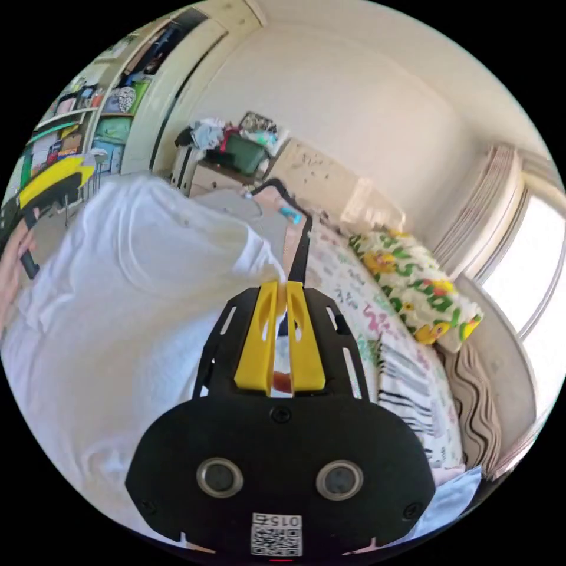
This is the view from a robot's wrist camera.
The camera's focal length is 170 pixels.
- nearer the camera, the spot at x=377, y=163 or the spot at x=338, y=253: The spot at x=338, y=253.
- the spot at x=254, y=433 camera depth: 0.04 m.
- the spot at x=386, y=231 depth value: 1.32 m.
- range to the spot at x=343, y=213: 1.88 m.
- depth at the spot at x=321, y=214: 1.60 m.
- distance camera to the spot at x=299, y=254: 0.76 m.
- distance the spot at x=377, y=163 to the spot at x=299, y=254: 1.95 m.
